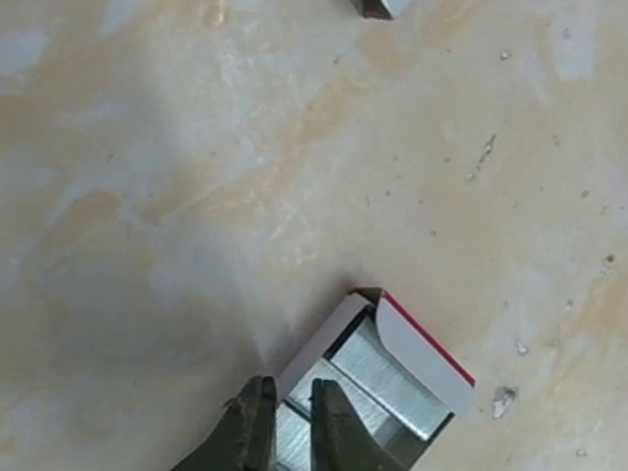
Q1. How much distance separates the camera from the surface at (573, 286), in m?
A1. 0.194 m.

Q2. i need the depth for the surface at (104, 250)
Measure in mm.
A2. 136 mm.

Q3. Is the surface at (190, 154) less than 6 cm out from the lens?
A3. No.

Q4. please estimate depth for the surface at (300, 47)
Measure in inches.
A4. 5.7 in.

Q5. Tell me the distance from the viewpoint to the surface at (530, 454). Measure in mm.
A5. 205 mm.

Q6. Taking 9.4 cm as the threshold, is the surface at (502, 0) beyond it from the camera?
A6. Yes.

